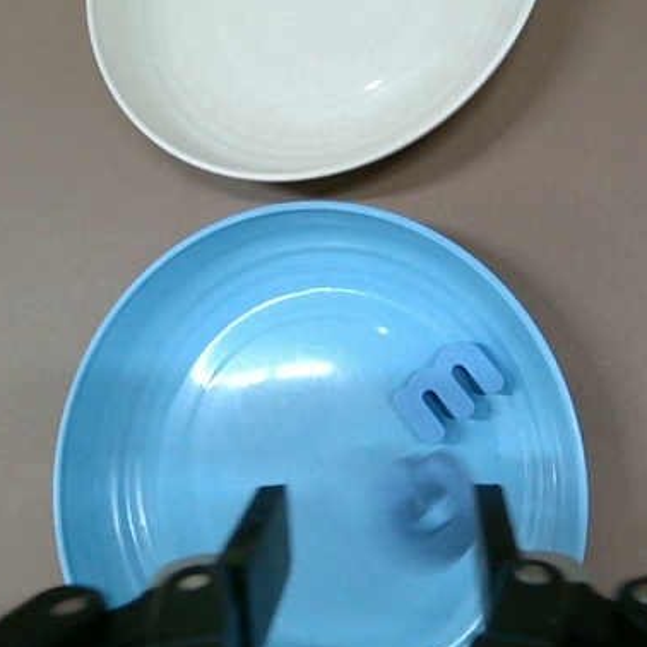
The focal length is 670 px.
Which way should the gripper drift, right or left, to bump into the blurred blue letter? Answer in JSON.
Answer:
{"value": "right"}
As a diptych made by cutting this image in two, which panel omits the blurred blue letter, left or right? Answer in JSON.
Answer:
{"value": "left"}
